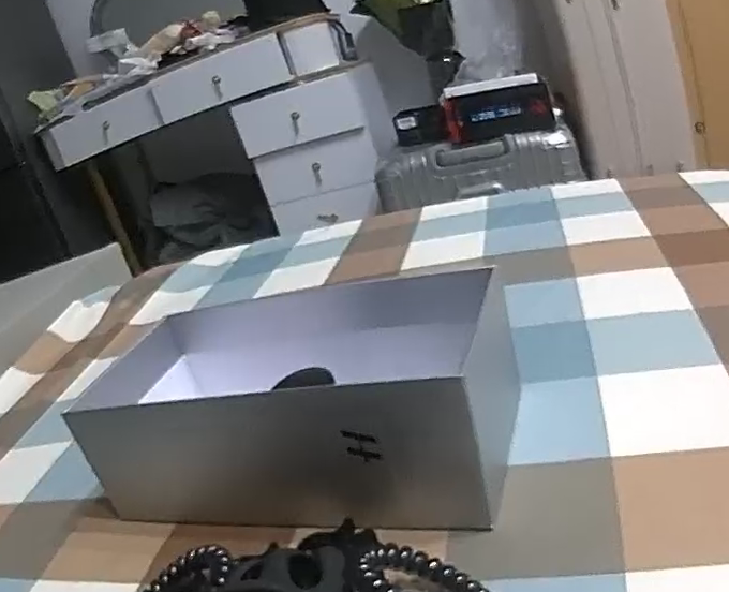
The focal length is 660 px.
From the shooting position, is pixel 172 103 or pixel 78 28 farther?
pixel 78 28

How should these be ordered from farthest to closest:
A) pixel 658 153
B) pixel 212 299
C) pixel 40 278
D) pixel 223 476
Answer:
pixel 658 153 → pixel 40 278 → pixel 212 299 → pixel 223 476

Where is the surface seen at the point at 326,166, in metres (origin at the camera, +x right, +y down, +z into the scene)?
(-0.097, -0.358, 1.797)

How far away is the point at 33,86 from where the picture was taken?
1.982 metres

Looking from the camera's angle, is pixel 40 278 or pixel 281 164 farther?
pixel 281 164

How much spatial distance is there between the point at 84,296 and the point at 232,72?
1.195 meters

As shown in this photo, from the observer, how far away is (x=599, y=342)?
0.336 metres

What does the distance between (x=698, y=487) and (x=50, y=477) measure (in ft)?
1.143

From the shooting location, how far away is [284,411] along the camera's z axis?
0.764 feet

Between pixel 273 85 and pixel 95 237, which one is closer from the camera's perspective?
pixel 273 85

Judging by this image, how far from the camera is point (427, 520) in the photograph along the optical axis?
0.772ft

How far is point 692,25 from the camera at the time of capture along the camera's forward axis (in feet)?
6.069

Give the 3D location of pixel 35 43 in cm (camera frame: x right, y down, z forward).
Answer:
(-109.7, -96.4, 202.8)

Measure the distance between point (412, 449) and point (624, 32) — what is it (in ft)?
5.110

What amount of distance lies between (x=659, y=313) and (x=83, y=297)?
1.870 ft

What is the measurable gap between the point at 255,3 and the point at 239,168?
26.70 inches

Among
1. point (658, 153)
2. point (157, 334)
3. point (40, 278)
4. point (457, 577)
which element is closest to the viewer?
point (457, 577)

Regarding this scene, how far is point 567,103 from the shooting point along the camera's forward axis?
169.3cm

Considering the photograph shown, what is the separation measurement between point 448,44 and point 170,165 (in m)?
1.061

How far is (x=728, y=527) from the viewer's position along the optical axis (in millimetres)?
196

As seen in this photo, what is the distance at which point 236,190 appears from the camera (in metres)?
2.119

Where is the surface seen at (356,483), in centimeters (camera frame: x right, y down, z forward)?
(-0.3, 6.9, 23.7)

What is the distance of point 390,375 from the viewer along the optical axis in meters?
0.327
